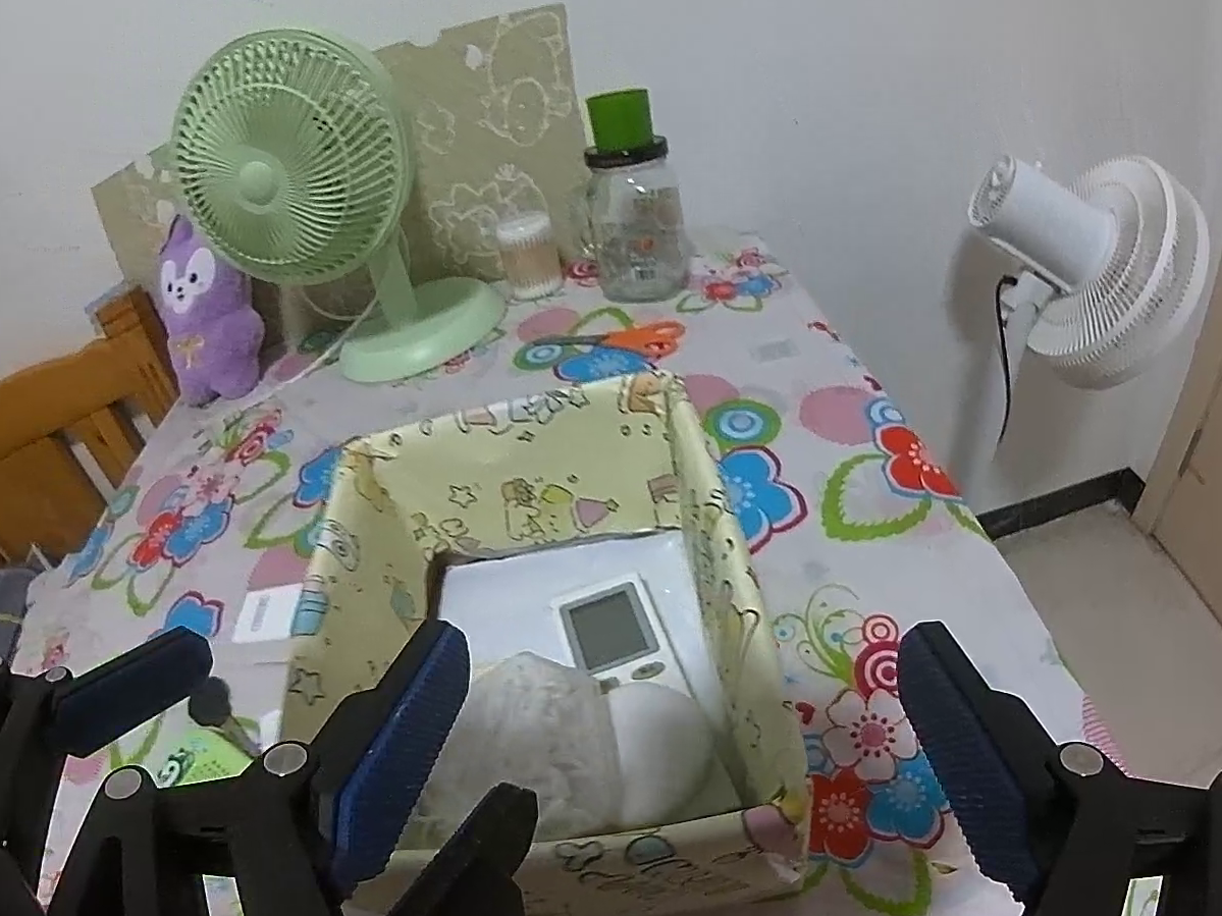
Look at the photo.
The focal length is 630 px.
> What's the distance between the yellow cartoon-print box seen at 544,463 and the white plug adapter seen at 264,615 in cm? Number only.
18.7
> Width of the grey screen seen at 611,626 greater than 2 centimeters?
Yes.
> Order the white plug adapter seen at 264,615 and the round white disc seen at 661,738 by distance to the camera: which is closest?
round white disc
